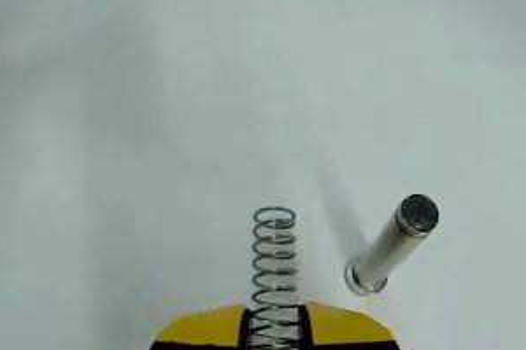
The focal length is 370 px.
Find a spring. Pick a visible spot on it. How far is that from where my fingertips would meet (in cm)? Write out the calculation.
Where the fingertips would meet: at (273, 316), depth: about 12.5 cm
Spring: at (276, 249), depth: about 14.3 cm
Forward = object depth - fingertip depth = 14.3 - 12.5 = 1.8 cm
Right of the fingertips: about 0.2 cm
Down from the fingertips: about -2.1 cm
Distance = sqrt(forward^2 + right^2 + down^2) = sqrt(1.8^2 + 0.2^2 + (-2.1)^2) = 2.8 cm
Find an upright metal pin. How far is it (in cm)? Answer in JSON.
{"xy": [393, 242], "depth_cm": 9.6}
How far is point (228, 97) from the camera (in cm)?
19.1
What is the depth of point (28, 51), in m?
0.223
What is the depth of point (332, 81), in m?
0.198
